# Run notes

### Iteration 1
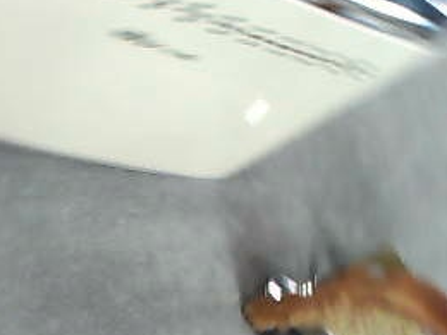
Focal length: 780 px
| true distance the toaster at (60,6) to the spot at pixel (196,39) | 1.8 inches. |
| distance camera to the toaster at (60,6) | 10.1 inches. |

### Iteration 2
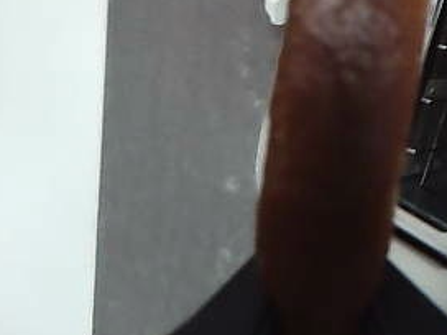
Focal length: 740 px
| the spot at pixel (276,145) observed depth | 3.5 inches. |
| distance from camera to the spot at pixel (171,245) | 29.8 inches. |
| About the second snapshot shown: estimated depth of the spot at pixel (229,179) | 26.9 inches. |
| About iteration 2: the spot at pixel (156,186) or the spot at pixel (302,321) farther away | The spot at pixel (156,186). |
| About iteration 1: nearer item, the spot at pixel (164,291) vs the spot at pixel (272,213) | The spot at pixel (164,291). |
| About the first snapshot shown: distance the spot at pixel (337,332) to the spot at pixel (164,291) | 3.7 inches. |
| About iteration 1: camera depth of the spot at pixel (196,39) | 10.8 inches. |
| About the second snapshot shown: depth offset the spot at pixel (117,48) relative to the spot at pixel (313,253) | 27.1 inches. |
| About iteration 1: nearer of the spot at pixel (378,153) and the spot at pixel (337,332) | The spot at pixel (337,332). |
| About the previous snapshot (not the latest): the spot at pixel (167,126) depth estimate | 13.4 inches. |
